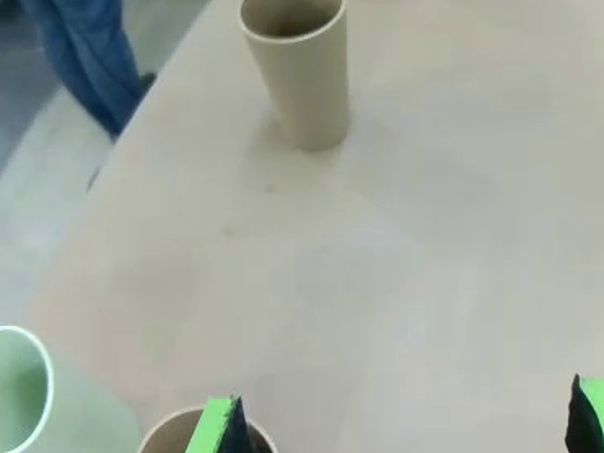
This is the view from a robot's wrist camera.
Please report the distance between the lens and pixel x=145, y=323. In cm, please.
51.9 cm.
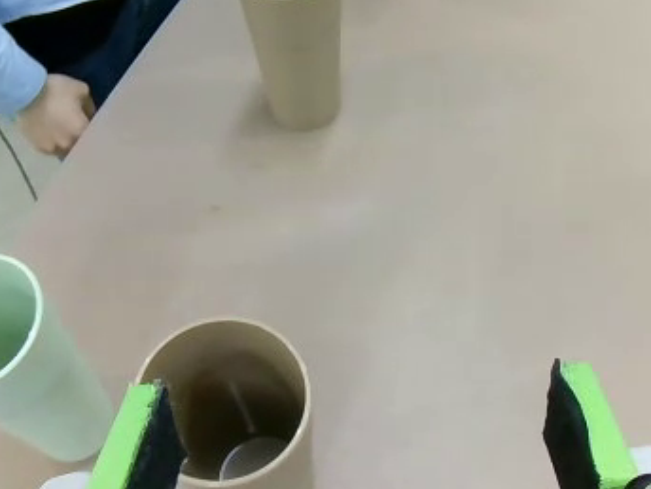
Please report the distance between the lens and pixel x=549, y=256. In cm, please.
53.5 cm.
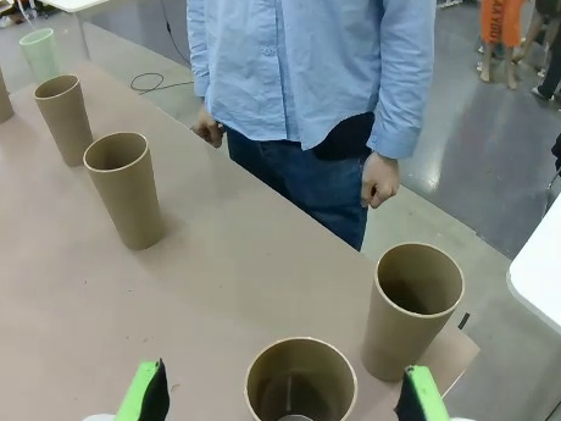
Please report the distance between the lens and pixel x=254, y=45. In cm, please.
72.3 cm.
